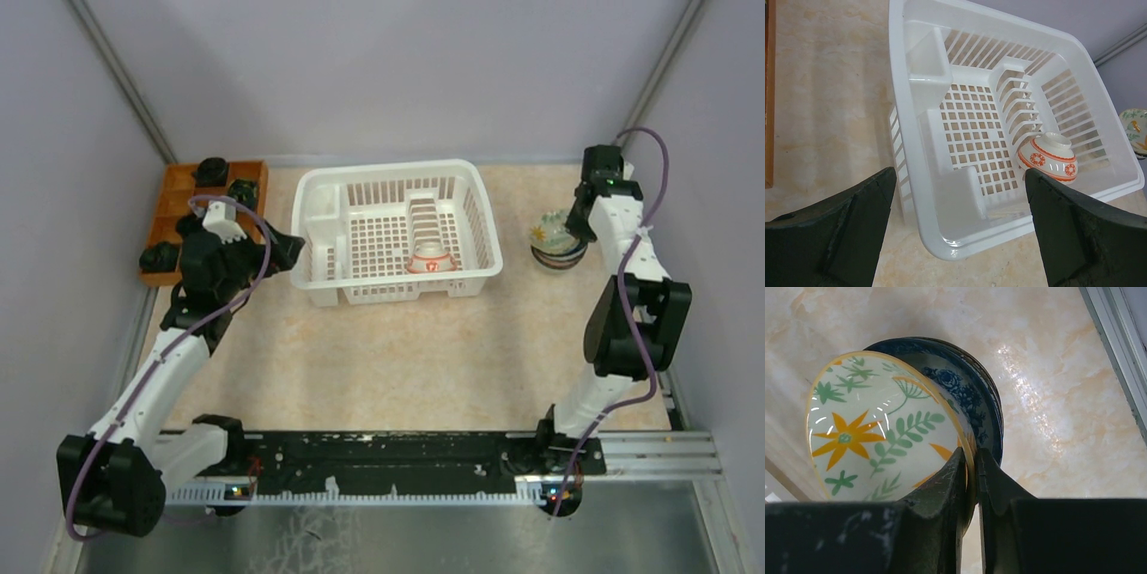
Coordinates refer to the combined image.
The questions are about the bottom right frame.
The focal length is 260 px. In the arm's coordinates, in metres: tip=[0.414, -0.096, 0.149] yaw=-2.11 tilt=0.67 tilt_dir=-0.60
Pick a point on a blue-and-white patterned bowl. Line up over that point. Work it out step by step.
Blue-and-white patterned bowl: pixel (966, 386)
Going straight down, the gripper lands at: (973, 451)
Gap right in the picture ≈ -0.004 m
Gap up in the picture ≈ 0.035 m
Picture right, in the arm's axes = (cos(yaw), sin(yaw)) = (cos(-2.11), sin(-2.11)) = (-0.513, -0.858)
Picture up, in the arm's axes = (-sin(yaw), cos(yaw)) = (0.858, -0.513)
Move = gap right × picture right + gap up × picture up = -0.004 × (-0.513, -0.858) + 0.035 × (0.858, -0.513) = (0.032, -0.015) m
New position = tip + move = (0.414, -0.096) + (0.032, -0.015) = (0.446, -0.111) m
Distance to move = √(0.032² + (-0.015)²) = 0.035 m
Lined up before the move (within 0.02 m)? 0.035 ≥ 0.02, so no
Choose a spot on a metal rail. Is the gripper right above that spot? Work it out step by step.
Metal rail: pixel (1126, 353)
Going straight down, the gripper lands at: (973, 451)
Gap right in the picture ≈ 0.168 m
Gap up in the picture ≈ 0.061 m
Picture right, in the arm's axes = (cos(yaw), sin(yaw)) = (cos(-2.11), sin(-2.11)) = (-0.513, -0.858)
Picture up, in the arm's axes = (-sin(yaw), cos(yaw)) = (0.858, -0.513)
Move = gap right × picture right + gap up × picture up = 0.168 × (-0.513, -0.858) + 0.061 × (0.858, -0.513) = (-0.034, -0.175) m
New position = tip + move = (0.414, -0.096) + (-0.034, -0.175) = (0.380, -0.271) m
Distance to move = √((-0.034)² + (-0.175)²) = 0.178 m
Lined up (within 0.02 m)? 0.178 ≥ 0.02, so no
